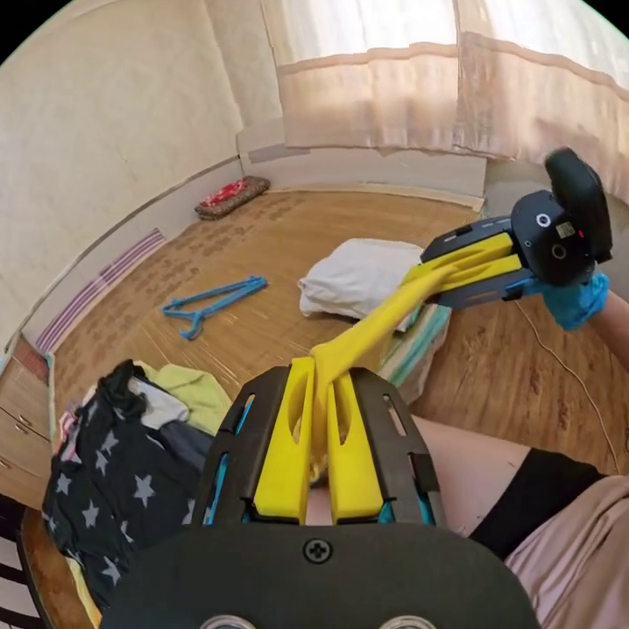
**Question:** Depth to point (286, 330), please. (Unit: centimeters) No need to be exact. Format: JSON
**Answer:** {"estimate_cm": 73}

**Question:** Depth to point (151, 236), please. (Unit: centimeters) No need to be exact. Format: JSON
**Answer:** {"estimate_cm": 177}

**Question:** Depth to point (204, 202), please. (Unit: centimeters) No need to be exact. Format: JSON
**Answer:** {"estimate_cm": 192}

